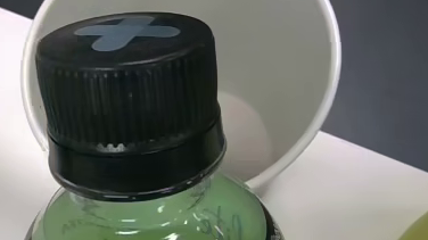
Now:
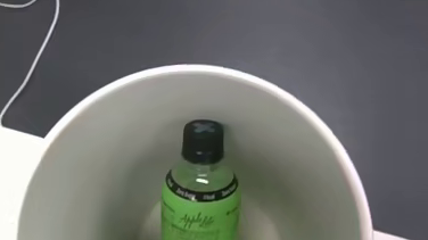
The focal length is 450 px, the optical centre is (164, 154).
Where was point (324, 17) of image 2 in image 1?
[360, 0]
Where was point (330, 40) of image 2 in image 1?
[362, 23]
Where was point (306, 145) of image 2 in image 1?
[297, 5]
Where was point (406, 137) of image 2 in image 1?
[423, 125]
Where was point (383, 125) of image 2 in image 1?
[401, 111]
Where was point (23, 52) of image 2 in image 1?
out of view
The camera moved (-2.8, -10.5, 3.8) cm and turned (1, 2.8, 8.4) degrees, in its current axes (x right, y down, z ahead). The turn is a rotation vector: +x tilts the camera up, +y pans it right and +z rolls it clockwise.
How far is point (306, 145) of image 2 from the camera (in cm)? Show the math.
In image 1: (297, 5)
Lens distortion: small
Corrected for the turn = (297, 5) rotated by (-1, -2.8, -8.4) degrees = (251, -1)
Disparity in y = -1 - 145 = -146 px
Pixels from centre = -1 - 154 = -155 px
Depth = (focal length * move down - pixels from centre * move ahead) / disparity = (450 * (-10.5) - (-155) * 3.8) / (-146) = (-4725 - (-589)) / (-146) = -4136 / (-146) = 28.3 cm
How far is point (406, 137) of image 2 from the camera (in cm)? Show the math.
In image 1: (423, 125)
Lens distortion: small
Corrected for the turn = (423, 125) rotated by (-1, -2.8, -8.4) degrees = (388, 99)
Disparity in y = 99 - 137 = -38 px
Pixels from centre = 99 - 154 = -55 px
Depth = (focal length * move down - pixels from centre * move ahead) / disparity = (450 * (-10.5) - (-55) * 3.8) / (-38) = (-4725 - (-209)) / (-38) = -4516 / (-38) = 118.8 cm
